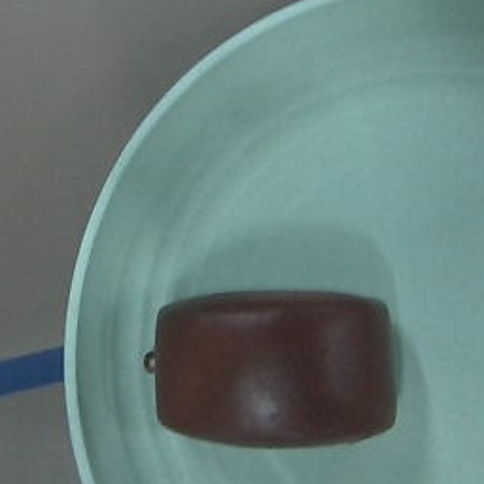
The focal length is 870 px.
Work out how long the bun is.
Approx. 0.063 m
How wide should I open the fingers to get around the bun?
Approx. 0.037 m
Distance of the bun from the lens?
Approx. 0.212 m
